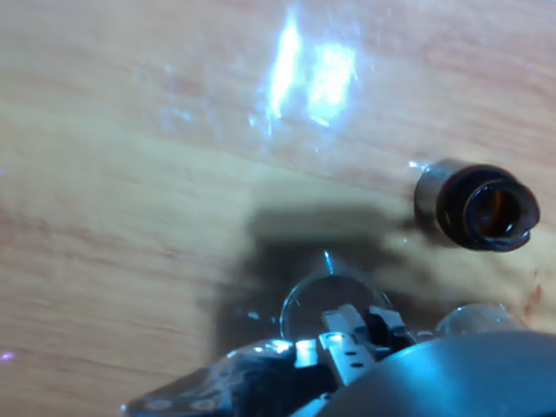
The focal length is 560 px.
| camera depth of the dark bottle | 0.329m |
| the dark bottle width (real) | 0.053m |
